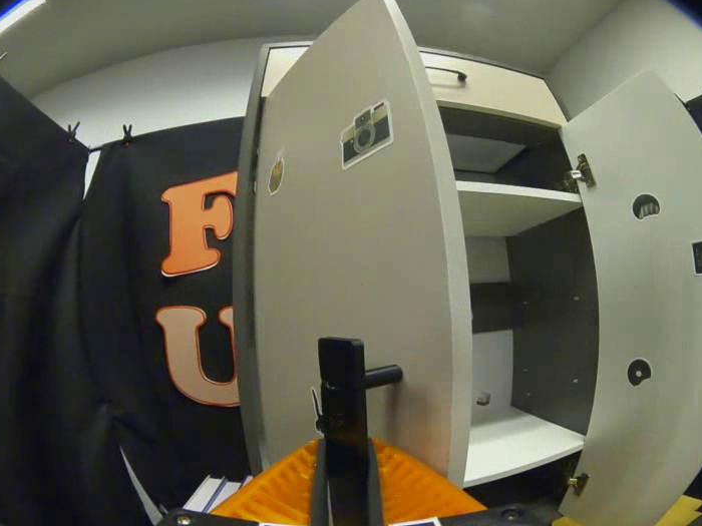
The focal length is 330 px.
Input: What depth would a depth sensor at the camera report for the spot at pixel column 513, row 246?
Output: 21.2 cm
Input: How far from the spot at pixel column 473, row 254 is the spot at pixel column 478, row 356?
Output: 8.1 cm
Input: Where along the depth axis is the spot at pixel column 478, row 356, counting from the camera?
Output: 20.3 cm
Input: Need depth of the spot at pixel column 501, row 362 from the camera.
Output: 20.3 cm
